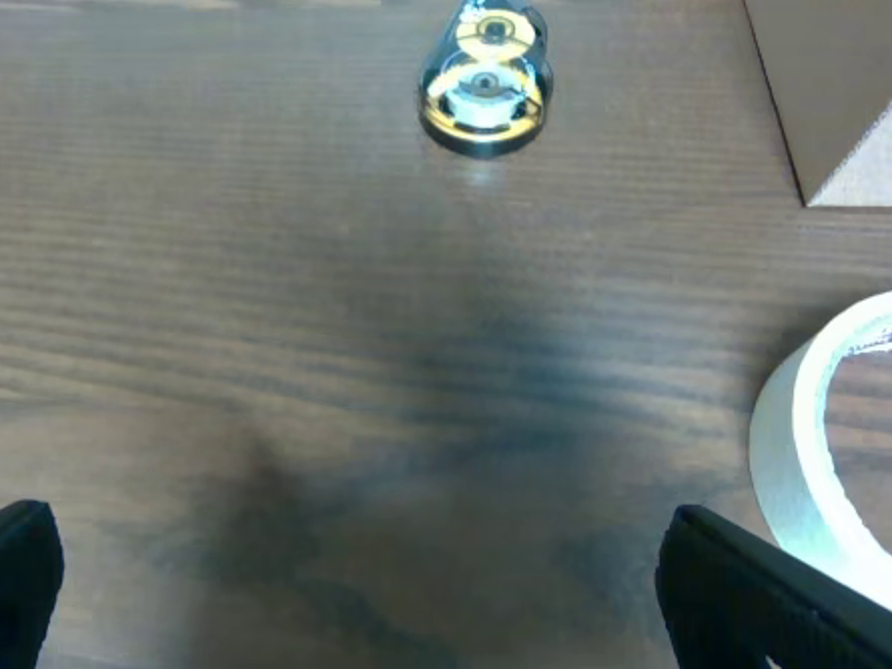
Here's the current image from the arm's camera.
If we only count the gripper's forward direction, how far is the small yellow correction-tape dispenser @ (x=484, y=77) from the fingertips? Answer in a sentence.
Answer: Along the tool axis, the small yellow correction-tape dispenser @ (x=484, y=77) sits beyond the tool tip by 16.9 cm.
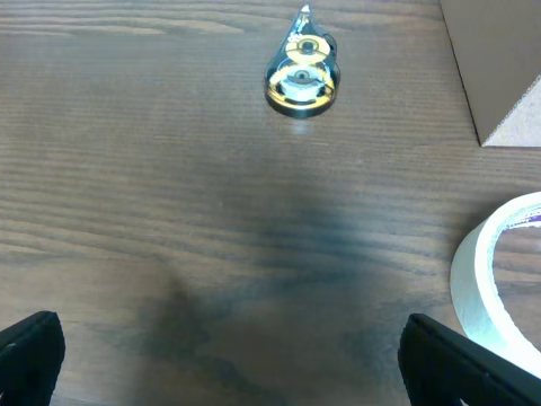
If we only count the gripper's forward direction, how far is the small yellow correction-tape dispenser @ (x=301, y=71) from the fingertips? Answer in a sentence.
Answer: Along the tool axis, the small yellow correction-tape dispenser @ (x=301, y=71) sits beyond the tool tip by 16.9 cm.
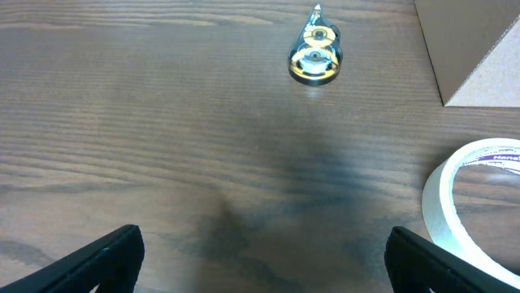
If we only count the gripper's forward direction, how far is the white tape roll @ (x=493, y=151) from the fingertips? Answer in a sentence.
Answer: Along the tool axis, the white tape roll @ (x=493, y=151) sits beyond the tool tip by 7.8 cm.
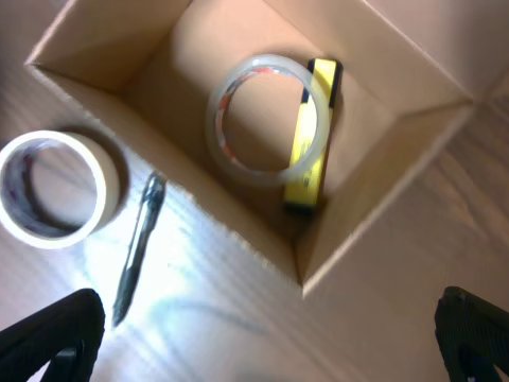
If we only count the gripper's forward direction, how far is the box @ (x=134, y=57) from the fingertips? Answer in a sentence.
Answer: Along the tool axis, the box @ (x=134, y=57) sits beyond the tool tip by 19.6 cm.
